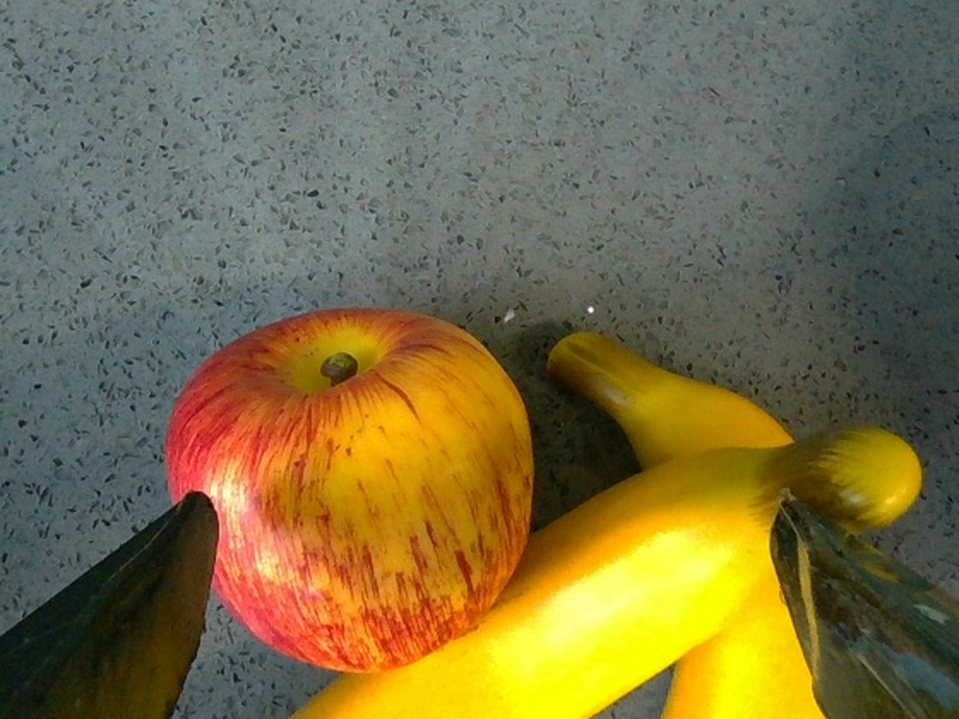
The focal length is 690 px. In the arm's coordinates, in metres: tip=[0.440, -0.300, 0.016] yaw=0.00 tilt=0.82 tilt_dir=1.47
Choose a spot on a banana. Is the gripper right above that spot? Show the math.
Banana: at (644, 570)
Spot straight below the gripper: (466, 525)
Error right in the image ≈ 0.041 m
Error up in the image ≈ -0.007 m
Image right, in the arm's axes = (cos(yaw), sin(yaw)) = (cos(0.00), sin(0.00)) = (1.000, 0.000)
Image up, in the arm's axes = (-sin(yaw), cos(yaw)) = (0.000, 1.000)
Move = error right × image right + error up × image up = 0.041 × (1.000, 0.000) + (-0.007) × (0.000, 1.000) = (0.041, -0.007) m
Target = tip + move = (0.440, -0.300) + (0.041, -0.007) = (0.481, -0.307) m
Distance to move = √(0.041² + (-0.007)²) = 0.042 m
Lined up (within 0.02 m)? 0.042 ≥ 0.02, so no
